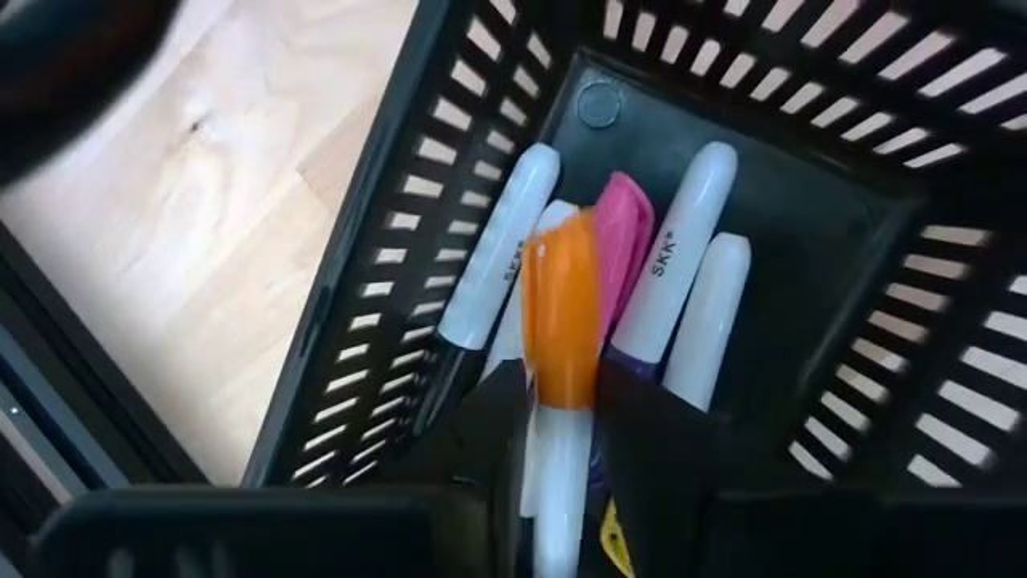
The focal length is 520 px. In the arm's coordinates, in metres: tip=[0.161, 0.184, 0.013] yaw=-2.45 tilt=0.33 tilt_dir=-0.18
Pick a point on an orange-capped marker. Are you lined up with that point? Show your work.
Orange-capped marker: pixel (560, 362)
Going straight down, the gripper lands at: (564, 384)
Error right in the picture ≈ 0.000 m
Error up in the picture ≈ 0.008 m
Picture right, in the arm's axes = (cos(yaw), sin(yaw)) = (cos(-2.45), sin(-2.45)) = (-0.770, -0.638)
Picture up, in the arm's axes = (-sin(yaw), cos(yaw)) = (0.638, -0.770)
Move = error right * picture right + error up * picture up = 0.000 * (-0.770, -0.638) + 0.008 * (0.638, -0.770) = (0.005, -0.006) m
Goal = tip + move = (0.161, 0.184) + (0.005, -0.006) = (0.166, 0.178) m
Distance to move = sqrt(0.005^2 + (-0.006)^2) = 0.008 m
Lined up (within 0.02 m)? 0.008 < 0.02, so yes
